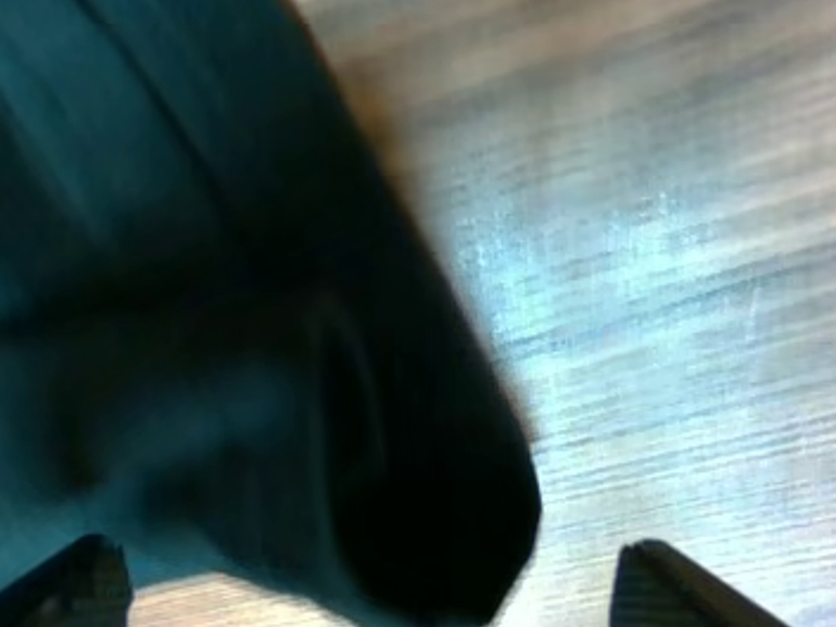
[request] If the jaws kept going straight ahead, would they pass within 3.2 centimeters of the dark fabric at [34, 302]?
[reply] no
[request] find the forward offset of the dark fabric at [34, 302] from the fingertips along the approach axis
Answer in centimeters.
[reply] about 5.0 centimeters
